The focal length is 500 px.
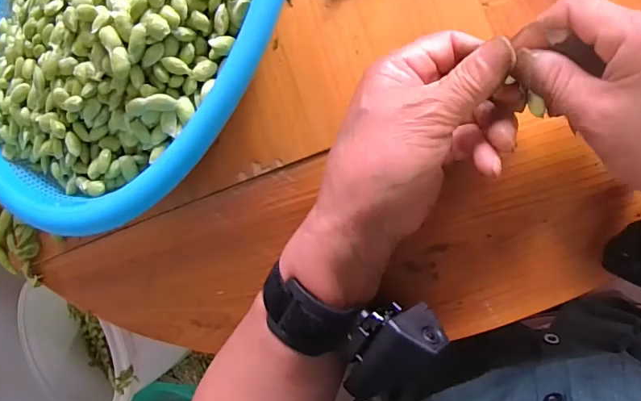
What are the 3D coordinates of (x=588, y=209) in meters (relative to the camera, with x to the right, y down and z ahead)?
(0.165, 0.009, 0.276)

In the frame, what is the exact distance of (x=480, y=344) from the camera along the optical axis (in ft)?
1.168

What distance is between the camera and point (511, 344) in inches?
13.53

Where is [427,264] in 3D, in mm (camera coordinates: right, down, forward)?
(64, 39, 297)

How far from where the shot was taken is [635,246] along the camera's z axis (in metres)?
0.227

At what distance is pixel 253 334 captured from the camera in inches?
10.55

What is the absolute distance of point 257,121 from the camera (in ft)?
1.053

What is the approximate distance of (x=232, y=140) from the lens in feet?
1.064

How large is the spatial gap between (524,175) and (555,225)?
37mm

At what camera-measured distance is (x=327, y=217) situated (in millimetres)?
237

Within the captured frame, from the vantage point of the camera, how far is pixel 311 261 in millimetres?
243

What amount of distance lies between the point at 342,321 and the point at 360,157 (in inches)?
3.36

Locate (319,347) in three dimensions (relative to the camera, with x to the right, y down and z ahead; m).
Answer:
(-0.005, 0.075, 0.252)

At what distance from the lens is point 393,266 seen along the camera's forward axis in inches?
11.91

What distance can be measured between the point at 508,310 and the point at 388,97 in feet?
0.510
